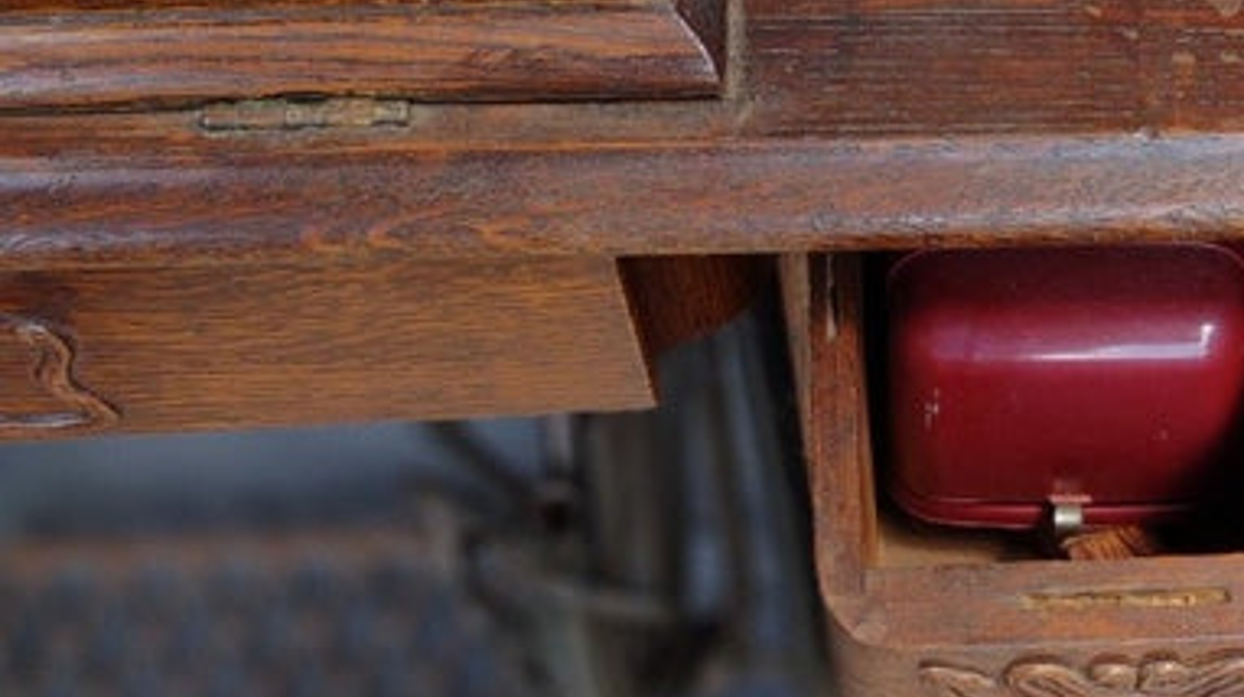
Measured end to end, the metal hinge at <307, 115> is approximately 5.0cm.
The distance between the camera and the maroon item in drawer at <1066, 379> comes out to 95.7cm.
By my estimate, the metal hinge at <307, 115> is 89.4cm from the camera.
